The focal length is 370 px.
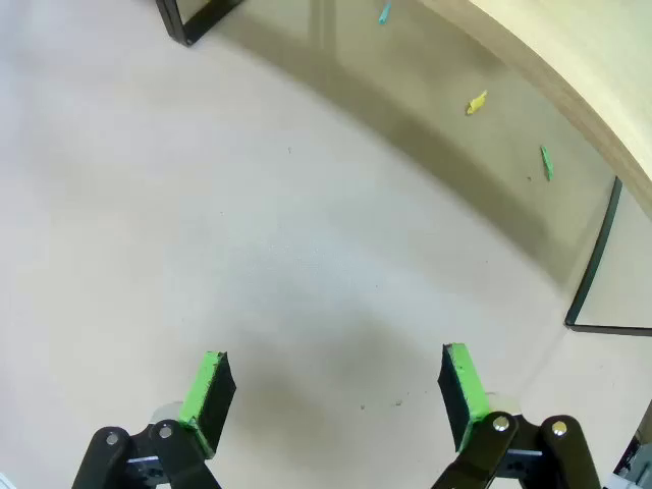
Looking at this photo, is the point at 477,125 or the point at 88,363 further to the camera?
the point at 477,125

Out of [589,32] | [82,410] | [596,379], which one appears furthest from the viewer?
[596,379]

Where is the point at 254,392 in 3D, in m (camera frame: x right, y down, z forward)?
(-0.049, 0.096, 0.235)

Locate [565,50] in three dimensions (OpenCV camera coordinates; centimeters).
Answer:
(9.1, -7.7, 10.4)

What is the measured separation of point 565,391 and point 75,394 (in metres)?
0.402

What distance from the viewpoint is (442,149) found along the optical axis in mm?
269

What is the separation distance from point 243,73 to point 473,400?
26.4 cm

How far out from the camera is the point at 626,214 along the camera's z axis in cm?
28.9

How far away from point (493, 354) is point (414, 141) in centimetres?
17.4

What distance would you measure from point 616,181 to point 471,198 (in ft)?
0.623

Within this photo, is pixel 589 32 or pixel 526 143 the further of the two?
pixel 526 143

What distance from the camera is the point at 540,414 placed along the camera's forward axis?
256 millimetres

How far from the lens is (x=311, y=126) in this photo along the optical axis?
0.258 m

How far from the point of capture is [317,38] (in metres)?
0.267

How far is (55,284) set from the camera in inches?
8.84

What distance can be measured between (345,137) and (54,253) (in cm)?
23.9

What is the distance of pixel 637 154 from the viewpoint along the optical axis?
0.343ft

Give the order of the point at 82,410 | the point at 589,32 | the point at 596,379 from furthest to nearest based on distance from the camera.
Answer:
1. the point at 596,379
2. the point at 82,410
3. the point at 589,32

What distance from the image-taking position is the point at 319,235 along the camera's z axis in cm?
25.1

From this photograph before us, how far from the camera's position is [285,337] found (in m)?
0.241

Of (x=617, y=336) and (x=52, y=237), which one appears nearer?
(x=52, y=237)

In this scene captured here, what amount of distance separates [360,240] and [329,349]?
3.04 inches

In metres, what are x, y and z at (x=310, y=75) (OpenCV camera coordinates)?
(-0.013, -0.135, 0.262)
